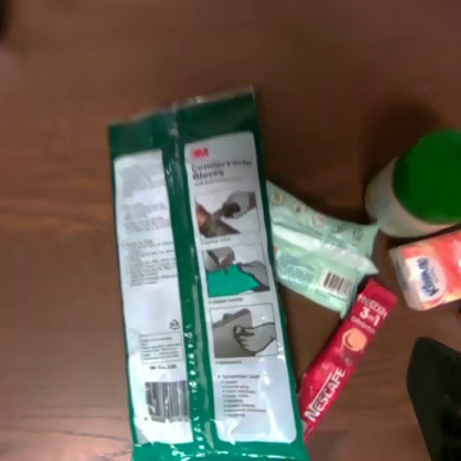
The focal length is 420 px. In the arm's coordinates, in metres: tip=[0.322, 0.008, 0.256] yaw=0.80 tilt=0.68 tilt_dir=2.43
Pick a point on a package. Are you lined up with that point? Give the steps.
Package: pixel (211, 384)
Spot straight below the gripper: (206, 349)
Error right in the image ~ 0.005 m
Error up in the image ~ -0.026 m
Image right, in the arm's axes = (cos(yaw), sin(yaw)) = (cos(0.80), sin(0.80)) = (0.697, 0.717)
Image up, in the arm's axes = (-sin(yaw), cos(yaw)) = (-0.717, 0.697)
Move = error right * image right + error up * image up = 0.005 * (0.697, 0.717) + (-0.026) * (-0.717, 0.697) = (0.022, -0.015) m
Goal = tip + move = (0.322, 0.008) + (0.022, -0.015) = (0.344, -0.007) m
Length of the move = sqrt(0.022**2 + (-0.015)**2) = 0.027 m
Lined up (within 0.02 m)? 0.027 >= 0.02, so no
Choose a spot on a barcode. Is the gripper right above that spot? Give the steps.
Barcode: pixel (165, 395)
Spot straight below the gripper: (206, 349)
Error right in the image ~ -0.032 m
Error up in the image ~ -0.035 m
Image right, in the arm's axes = (cos(yaw), sin(yaw)) = (cos(0.80), sin(0.80)) = (0.697, 0.717)
Image up, in the arm's axes = (-sin(yaw), cos(yaw)) = (-0.717, 0.697)
Move = error right * image right + error up * image up = -0.032 * (0.697, 0.717) + (-0.035) * (-0.717, 0.697) = (0.003, -0.047) m
Goal = tip + move = (0.322, 0.008) + (0.003, -0.047) = (0.325, -0.039) m
Length of the move = sqrt(0.003**2 + (-0.047)**2) = 0.047 m
Lined up (within 0.02 m)? 0.047 >= 0.02, so no
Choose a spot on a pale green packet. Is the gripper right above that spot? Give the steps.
Pale green packet: pixel (323, 245)
Spot straight below the gripper: (206, 349)
Error right in the image ~ 0.097 m
Error up in the image ~ 0.083 m
Image right, in the arm's axes = (cos(yaw), sin(yaw)) = (cos(0.80), sin(0.80)) = (0.697, 0.717)
Image up, in the arm's axes = (-sin(yaw), cos(yaw)) = (-0.717, 0.697)
Move = error right * image right + error up * image up = 0.097 * (0.697, 0.717) + 0.083 * (-0.717, 0.697) = (0.008, 0.127) m
Goal = tip + move = (0.322, 0.008) + (0.008, 0.127) = (0.330, 0.135) m
Length of the move = sqrt(0.008**2 + 0.127**2) = 0.127 m
Lined up (within 0.02 m)? 0.127 >= 0.02, so no
